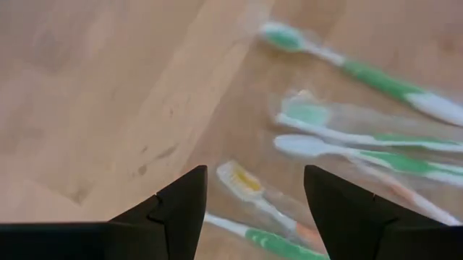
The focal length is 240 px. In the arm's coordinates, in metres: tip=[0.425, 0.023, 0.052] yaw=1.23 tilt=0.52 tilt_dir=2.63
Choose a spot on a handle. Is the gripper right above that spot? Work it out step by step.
Handle: pixel (396, 87)
Going straight down, the gripper lands at: (241, 172)
Error right in the picture ~ 0.115 m
Error up in the picture ~ 0.061 m
Picture right, in the arm's axes = (cos(yaw), sin(yaw)) = (cos(1.23), sin(1.23)) = (0.334, 0.942)
Picture up, in the arm's axes = (-sin(yaw), cos(yaw)) = (-0.942, 0.334)
Move = error right * picture right + error up * picture up = 0.115 * (0.334, 0.942) + 0.061 * (-0.942, 0.334) = (-0.019, 0.129) m
Target = tip + move = (0.425, 0.023) + (-0.019, 0.129) = (0.406, 0.152) m
Distance to move = sqrt((-0.019)**2 + 0.129**2) = 0.130 m
Lined up (within 0.02 m)? 0.130 >= 0.02, so no
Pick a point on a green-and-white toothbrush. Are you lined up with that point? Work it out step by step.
Green-and-white toothbrush: pixel (280, 35)
Going straight down, the gripper lands at: (241, 172)
Error right in the picture ~ 0.029 m
Error up in the picture ~ 0.101 m
Picture right, in the arm's axes = (cos(yaw), sin(yaw)) = (cos(1.23), sin(1.23)) = (0.334, 0.942)
Picture up, in the arm's axes = (-sin(yaw), cos(yaw)) = (-0.942, 0.334)
Move = error right * picture right + error up * picture up = 0.029 * (0.334, 0.942) + 0.101 * (-0.942, 0.334) = (-0.085, 0.061) m
Target = tip + move = (0.425, 0.023) + (-0.085, 0.061) = (0.340, 0.084) m
Distance to move = sqrt((-0.085)**2 + 0.061**2) = 0.105 m
Lined up (within 0.02 m)? 0.105 >= 0.02, so no
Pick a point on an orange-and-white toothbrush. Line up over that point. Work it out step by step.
Orange-and-white toothbrush: pixel (239, 180)
Going straight down, the gripper lands at: (241, 172)
Error right in the picture ~ -0.001 m
Error up in the picture ~ -0.005 m
Picture right, in the arm's axes = (cos(yaw), sin(yaw)) = (cos(1.23), sin(1.23)) = (0.334, 0.942)
Picture up, in the arm's axes = (-sin(yaw), cos(yaw)) = (-0.942, 0.334)
Move = error right * picture right + error up * picture up = -0.001 * (0.334, 0.942) + (-0.005) * (-0.942, 0.334) = (0.004, -0.003) m
Target = tip + move = (0.425, 0.023) + (0.004, -0.003) = (0.429, 0.020) m
Distance to move = sqrt(0.004**2 + (-0.003)**2) = 0.005 m
Already lined up (within 0.02 m)? 0.005 < 0.02, so yes
